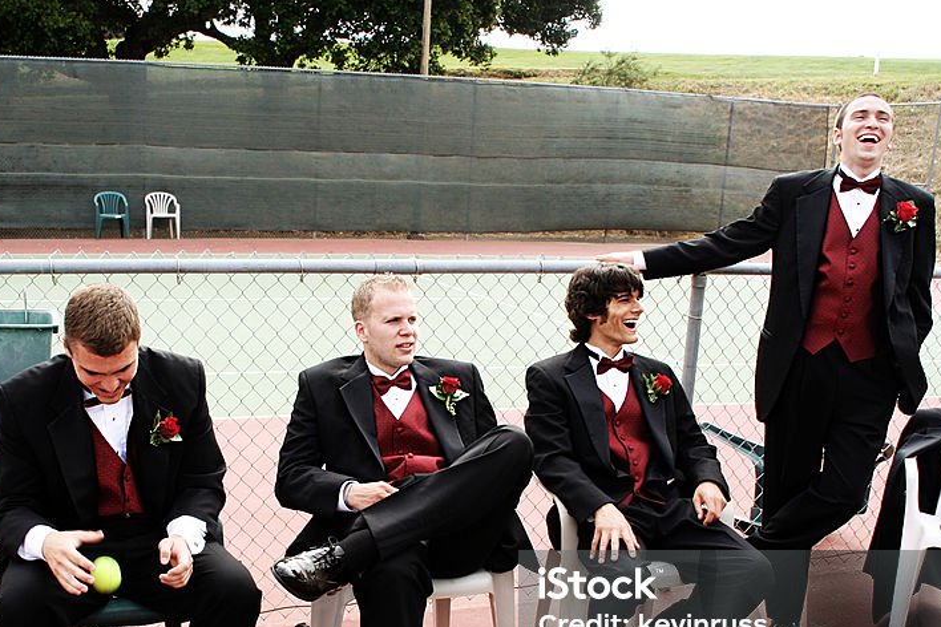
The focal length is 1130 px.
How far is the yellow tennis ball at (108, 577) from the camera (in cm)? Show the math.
Endpoints: (106, 555), (106, 594)
Real span: about 11.2 cm
Span in the image = 594 - 555 = 39 px
Depth = focal length * real span / span in the image = 1130 * 11.2 / 39 = 324.5 cm
